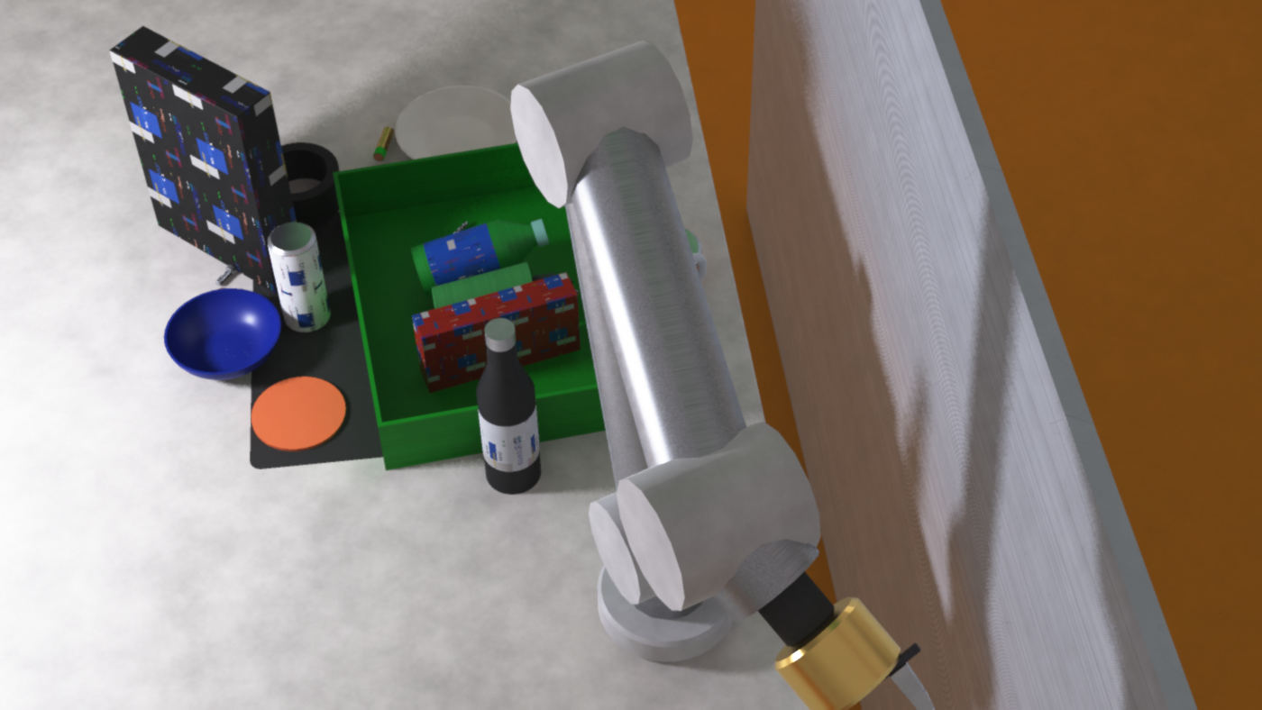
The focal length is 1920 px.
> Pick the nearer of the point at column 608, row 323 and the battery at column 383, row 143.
the point at column 608, row 323
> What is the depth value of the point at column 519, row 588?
~6.5ft
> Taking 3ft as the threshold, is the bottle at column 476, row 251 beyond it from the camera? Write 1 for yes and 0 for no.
1
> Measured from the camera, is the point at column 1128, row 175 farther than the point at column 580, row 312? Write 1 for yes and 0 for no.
1
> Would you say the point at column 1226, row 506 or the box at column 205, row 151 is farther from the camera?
the point at column 1226, row 506
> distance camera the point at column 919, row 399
~6.7ft
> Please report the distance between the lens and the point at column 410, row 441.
~6.7ft
